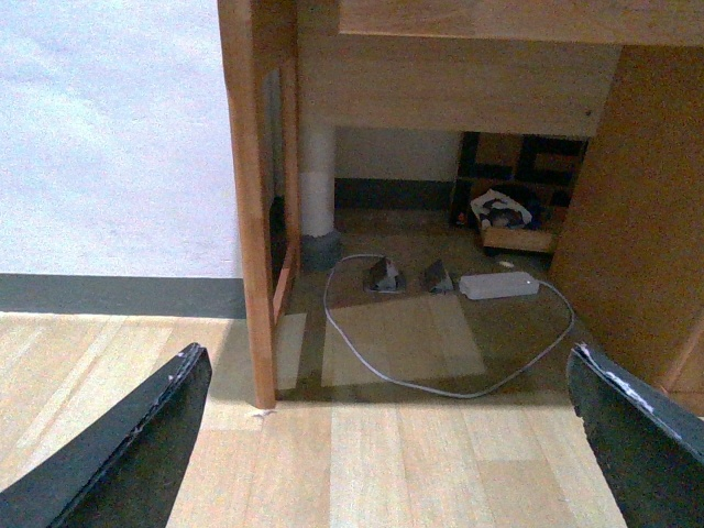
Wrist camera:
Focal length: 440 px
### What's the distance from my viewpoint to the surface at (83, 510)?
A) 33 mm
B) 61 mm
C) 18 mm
B) 61 mm

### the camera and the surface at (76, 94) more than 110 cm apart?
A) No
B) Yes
A) No

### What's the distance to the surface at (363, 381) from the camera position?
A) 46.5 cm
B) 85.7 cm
B) 85.7 cm

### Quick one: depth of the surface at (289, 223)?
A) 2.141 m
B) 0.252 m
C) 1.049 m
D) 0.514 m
C) 1.049 m

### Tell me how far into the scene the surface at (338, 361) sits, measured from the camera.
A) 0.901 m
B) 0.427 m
A) 0.901 m

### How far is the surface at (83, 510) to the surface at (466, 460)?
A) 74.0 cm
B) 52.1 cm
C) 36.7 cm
A) 74.0 cm

